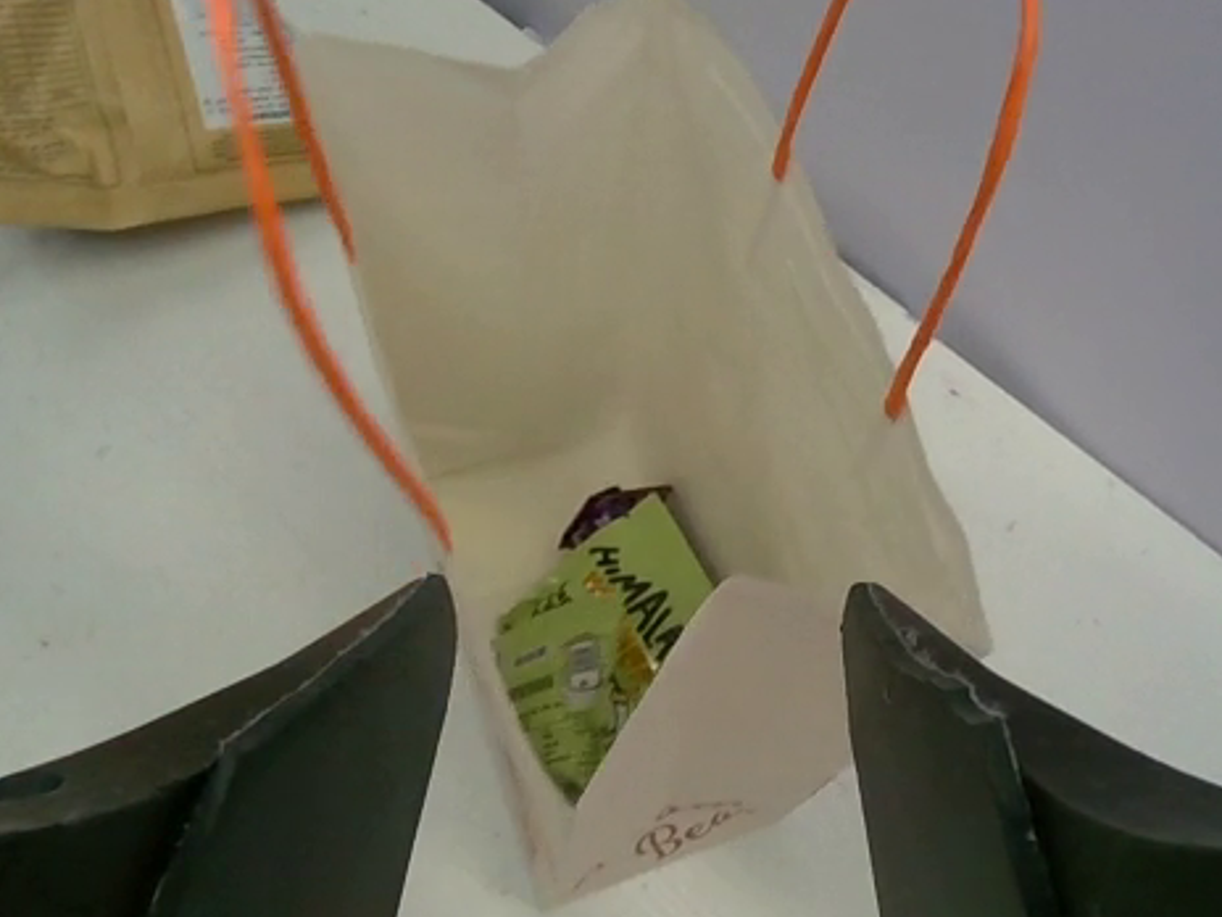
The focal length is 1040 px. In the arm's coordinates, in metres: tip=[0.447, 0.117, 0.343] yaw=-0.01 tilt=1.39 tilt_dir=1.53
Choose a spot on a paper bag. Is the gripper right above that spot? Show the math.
Paper bag: pixel (612, 299)
Spot straight below the gripper: (557, 897)
Offset right in the picture ≈ 0.003 m
Offset up in the picture ≈ 0.200 m
Picture right, in the arm's axes = (cos(yaw), sin(yaw)) = (cos(-0.01), sin(-0.01)) = (1.000, -0.010)
Picture up, in the arm's axes = (-sin(yaw), cos(yaw)) = (0.010, 1.000)
Move = offset right × picture right + offset up × picture up = 0.003 × (1.000, -0.010) + 0.200 × (0.010, 1.000) = (0.005, 0.200) m
Target = tip + move = (0.447, 0.117) + (0.005, 0.200) = (0.452, 0.317) m
Length of the move = √(0.005² + 0.200²) = 0.200 m
Lined up (within 0.02 m)? 0.200 ≥ 0.02, so no
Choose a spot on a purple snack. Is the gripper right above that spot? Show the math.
Purple snack: pixel (604, 504)
Spot straight below the gripper: (557, 897)
Offset right in the picture ≈ 0.009 m
Offset up in the picture ≈ 0.164 m
Picture right, in the arm's axes = (cos(yaw), sin(yaw)) = (cos(-0.01), sin(-0.01)) = (1.000, -0.010)
Picture up, in the arm's axes = (-sin(yaw), cos(yaw)) = (0.010, 1.000)
Move = offset right × picture right + offset up × picture up = 0.009 × (1.000, -0.010) + 0.164 × (0.010, 1.000) = (0.011, 0.164) m
Target = tip + move = (0.447, 0.117) + (0.011, 0.164) = (0.458, 0.281) m
Length of the move = √(0.011² + 0.164²) = 0.164 m
Lined up (within 0.02 m)? 0.164 ≥ 0.02, so no
